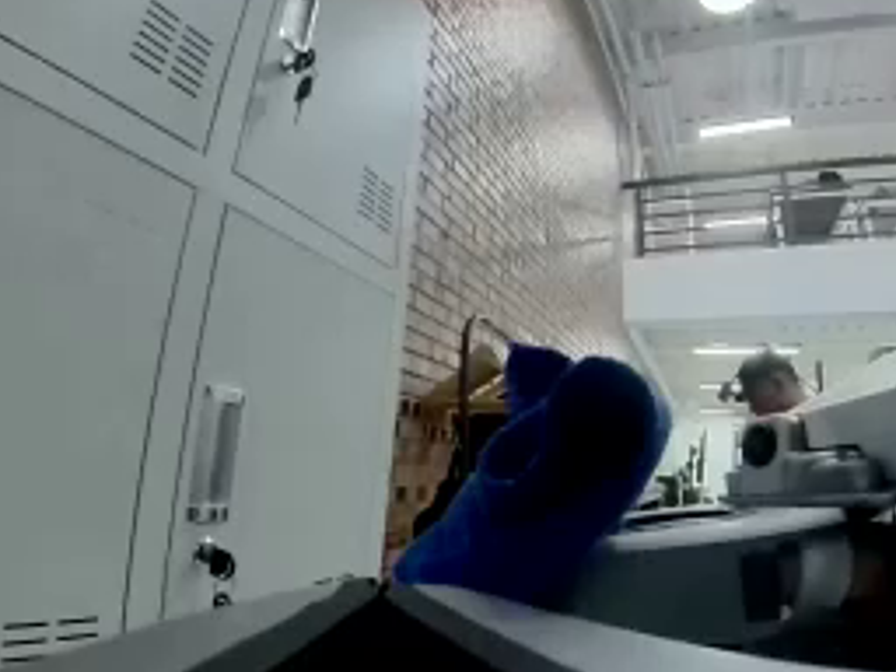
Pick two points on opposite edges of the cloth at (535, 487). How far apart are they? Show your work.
True size ~ 3.7 cm
Edge pixels: (478, 455), (613, 530)
Size in pixels = sqrt((613 - 478)**2 + (530 - 455)**2) = 154 px
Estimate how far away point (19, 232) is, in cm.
27.8
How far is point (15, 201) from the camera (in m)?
0.276
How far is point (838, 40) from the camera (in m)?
3.911
